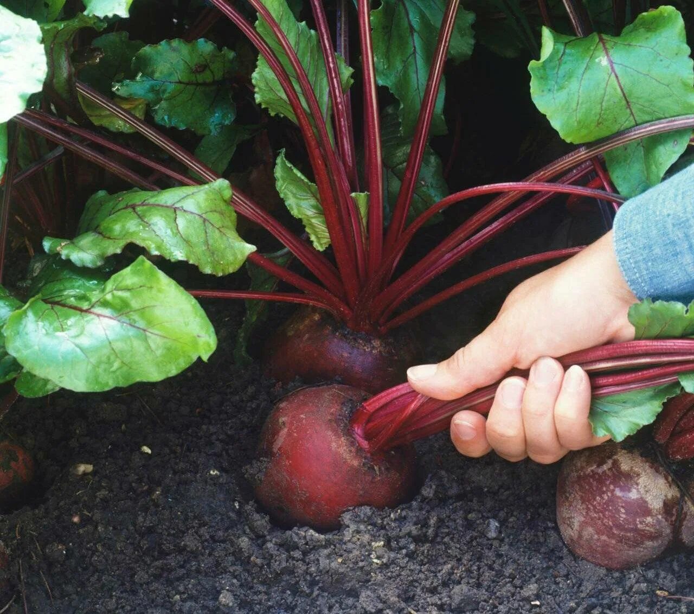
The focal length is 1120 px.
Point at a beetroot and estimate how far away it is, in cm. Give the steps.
Position in the image: (326, 462)
Opposite edges: (261, 437), (413, 494)
Span in the image = √((413 - 261)² + (494 - 437)²) = 162 px
Real span ≈ 9.0 cm
Depth = focal length × real span / span in the image = 1120 × 9.0 / 162 = 62.2 cm
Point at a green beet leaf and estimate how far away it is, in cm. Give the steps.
Position in the image: (160, 227)
Opposite edges: (44, 240), (235, 225)
Span in the image = √((235 - 44)² + (240 - 225)²) = 192 px
Real span ≈ 9.3 cm
Depth = focal length × real span / span in the image = 1120 × 9.3 / 192 = 54.2 cm
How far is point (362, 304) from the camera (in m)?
0.640
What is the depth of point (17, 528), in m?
0.602
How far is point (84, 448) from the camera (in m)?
0.644
